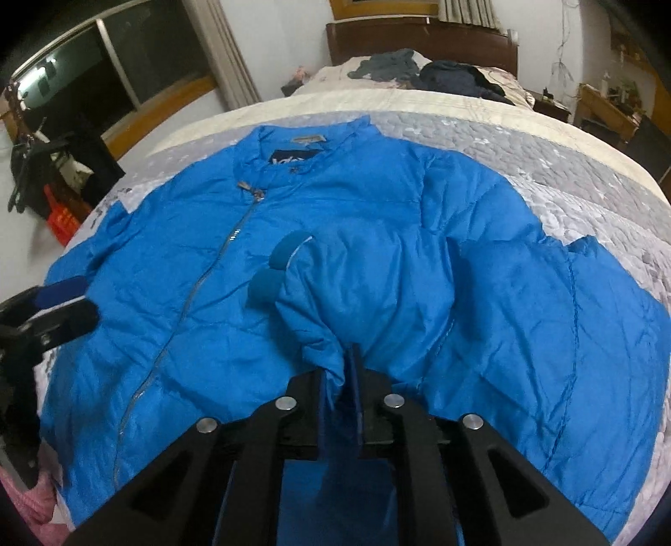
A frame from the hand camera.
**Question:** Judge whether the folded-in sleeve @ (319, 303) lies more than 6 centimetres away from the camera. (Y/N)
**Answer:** Y

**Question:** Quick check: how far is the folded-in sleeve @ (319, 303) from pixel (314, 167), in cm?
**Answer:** My estimate is 16.8 centimetres.

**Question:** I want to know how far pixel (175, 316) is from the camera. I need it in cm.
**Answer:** About 17.5 centimetres from the camera.

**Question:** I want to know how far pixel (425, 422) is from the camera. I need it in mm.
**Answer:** It's about 64 millimetres away.

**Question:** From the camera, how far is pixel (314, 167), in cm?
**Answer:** About 23.3 centimetres from the camera.

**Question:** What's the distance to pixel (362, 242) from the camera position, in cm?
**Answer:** About 12.9 centimetres.

